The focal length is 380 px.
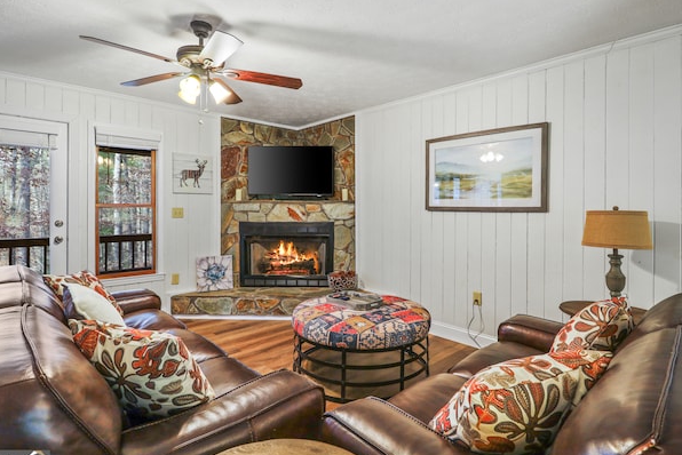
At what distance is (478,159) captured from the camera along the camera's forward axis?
3.30m

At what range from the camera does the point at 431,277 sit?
12.1 ft

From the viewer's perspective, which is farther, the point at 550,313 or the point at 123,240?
the point at 123,240

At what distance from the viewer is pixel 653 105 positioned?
2404 mm

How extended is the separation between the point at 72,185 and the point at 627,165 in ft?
14.9

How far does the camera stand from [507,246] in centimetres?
314

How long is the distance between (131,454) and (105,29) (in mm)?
2481

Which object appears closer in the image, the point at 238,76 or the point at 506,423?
the point at 506,423

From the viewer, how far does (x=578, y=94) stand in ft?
8.96

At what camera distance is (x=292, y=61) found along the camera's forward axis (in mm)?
2852

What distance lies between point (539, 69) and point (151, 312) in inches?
131

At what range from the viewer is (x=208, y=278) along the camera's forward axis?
173 inches

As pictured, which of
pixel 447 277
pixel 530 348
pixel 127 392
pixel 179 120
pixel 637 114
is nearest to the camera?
pixel 127 392

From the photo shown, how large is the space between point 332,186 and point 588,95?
2712 mm

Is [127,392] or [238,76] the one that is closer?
[127,392]

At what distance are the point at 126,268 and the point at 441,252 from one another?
3.27 meters

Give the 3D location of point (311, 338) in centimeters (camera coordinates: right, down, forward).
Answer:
(-18, 68, 230)

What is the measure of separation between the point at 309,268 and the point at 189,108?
7.44 ft

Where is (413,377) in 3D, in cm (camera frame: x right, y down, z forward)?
(48, 100, 251)

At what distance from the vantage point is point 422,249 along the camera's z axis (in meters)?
3.76

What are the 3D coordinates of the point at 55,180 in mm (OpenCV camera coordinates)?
(-2607, -433, 3481)

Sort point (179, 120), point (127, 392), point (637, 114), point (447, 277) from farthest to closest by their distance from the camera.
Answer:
point (179, 120) → point (447, 277) → point (637, 114) → point (127, 392)

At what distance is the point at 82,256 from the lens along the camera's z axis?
363 centimetres
